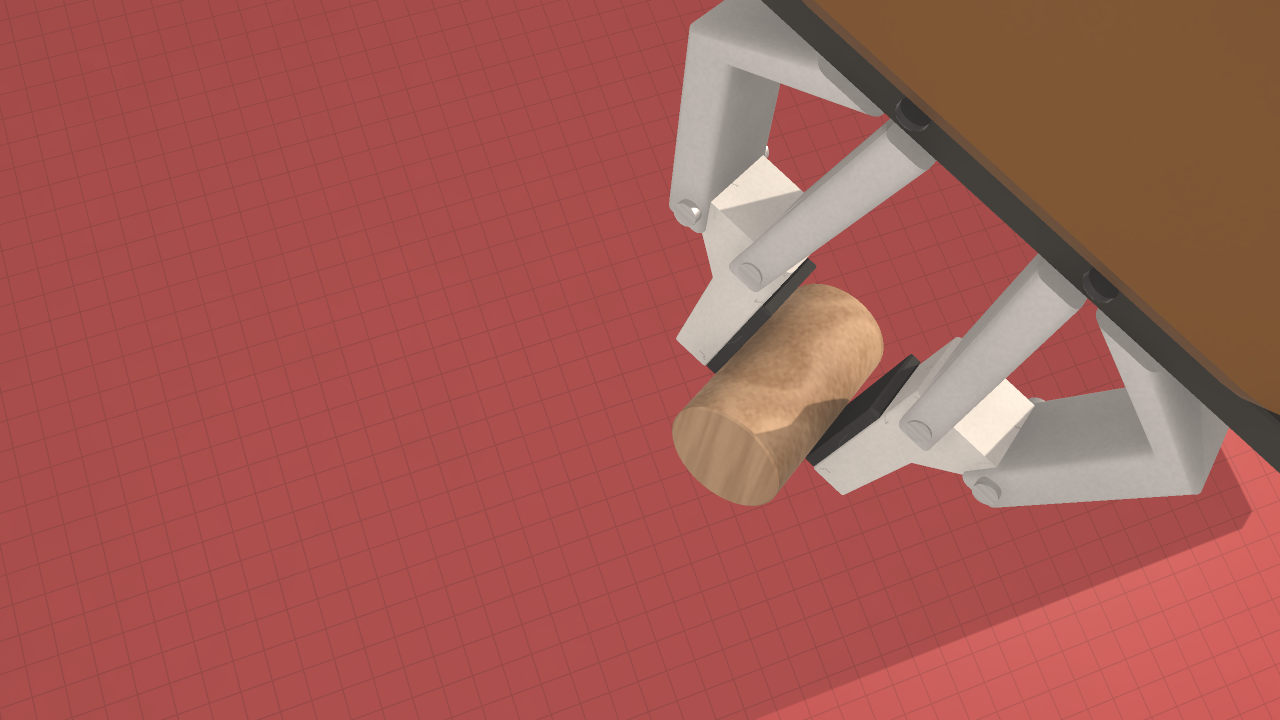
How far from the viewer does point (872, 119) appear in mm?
1270

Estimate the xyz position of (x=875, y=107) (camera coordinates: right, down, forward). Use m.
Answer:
(0.033, -0.036, 0.152)

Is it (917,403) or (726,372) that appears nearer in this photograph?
(917,403)

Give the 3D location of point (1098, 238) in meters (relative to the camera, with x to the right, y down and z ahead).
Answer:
(0.058, -0.015, 0.136)

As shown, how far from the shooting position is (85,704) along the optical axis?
102.5 cm

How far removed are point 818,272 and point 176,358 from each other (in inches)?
27.43

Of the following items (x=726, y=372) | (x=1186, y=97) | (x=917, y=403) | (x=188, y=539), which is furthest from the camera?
(x=188, y=539)

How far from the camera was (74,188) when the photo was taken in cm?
116.3

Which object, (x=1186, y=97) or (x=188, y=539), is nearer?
(x=1186, y=97)

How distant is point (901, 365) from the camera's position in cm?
19.7

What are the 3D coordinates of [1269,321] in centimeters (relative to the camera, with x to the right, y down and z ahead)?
(7.6, -0.5, 13.0)

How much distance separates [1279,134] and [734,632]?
3.361ft

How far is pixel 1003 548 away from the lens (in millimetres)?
1143

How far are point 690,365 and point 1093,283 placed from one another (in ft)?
3.37

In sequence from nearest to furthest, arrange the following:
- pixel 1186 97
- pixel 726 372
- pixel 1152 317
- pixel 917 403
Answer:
pixel 1186 97 → pixel 1152 317 → pixel 917 403 → pixel 726 372

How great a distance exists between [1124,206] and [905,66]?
0.106 ft

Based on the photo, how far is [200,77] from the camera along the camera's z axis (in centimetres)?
121.1

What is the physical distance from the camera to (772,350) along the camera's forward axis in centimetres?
20.5

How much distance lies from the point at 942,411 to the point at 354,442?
1.00m

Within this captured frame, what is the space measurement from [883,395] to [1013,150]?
6.4cm

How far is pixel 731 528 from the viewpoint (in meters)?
1.12

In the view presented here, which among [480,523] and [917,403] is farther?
[480,523]

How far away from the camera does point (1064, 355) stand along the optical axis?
1.21 meters
